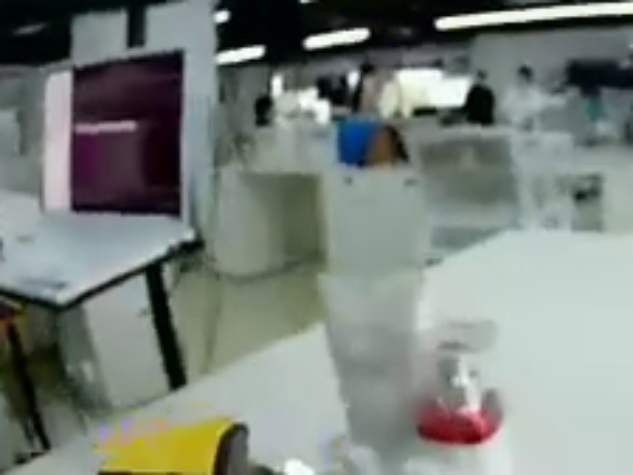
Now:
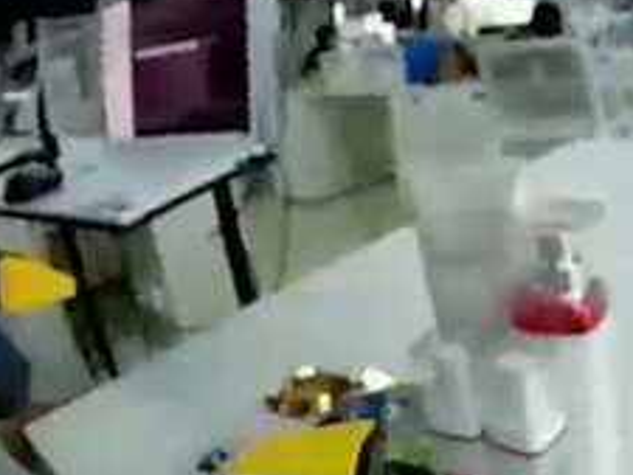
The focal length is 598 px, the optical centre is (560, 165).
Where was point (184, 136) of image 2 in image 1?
[119, 215]
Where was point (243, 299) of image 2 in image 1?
[172, 380]
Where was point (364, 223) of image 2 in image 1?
[290, 308]
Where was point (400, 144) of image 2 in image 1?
[330, 225]
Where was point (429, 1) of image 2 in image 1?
[364, 79]
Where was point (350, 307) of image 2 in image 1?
[274, 397]
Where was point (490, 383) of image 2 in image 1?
out of view
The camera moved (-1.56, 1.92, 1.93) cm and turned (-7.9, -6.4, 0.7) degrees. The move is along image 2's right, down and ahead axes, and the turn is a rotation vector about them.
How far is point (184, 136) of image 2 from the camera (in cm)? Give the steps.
Same point in image 1: (119, 215)
Lens distortion: too large to triangulate
Depth by eye ≈ 70.7 cm
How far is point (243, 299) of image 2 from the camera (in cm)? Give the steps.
Same point in image 1: (172, 380)
Lens distortion: too large to triangulate
Depth by eye ≈ 86.0 cm
